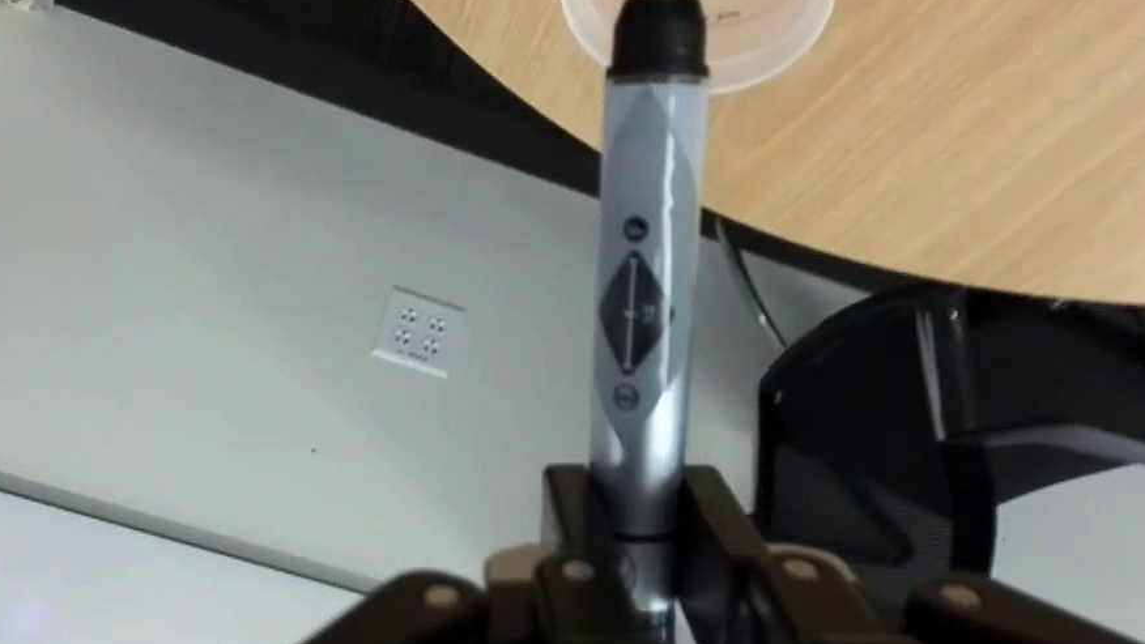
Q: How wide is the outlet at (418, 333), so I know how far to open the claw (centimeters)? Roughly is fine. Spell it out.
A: Twelve centimetres
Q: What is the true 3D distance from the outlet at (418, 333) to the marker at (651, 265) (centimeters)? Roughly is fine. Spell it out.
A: One hundred twenty-five centimetres
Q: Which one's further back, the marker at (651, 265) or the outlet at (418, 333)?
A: The outlet
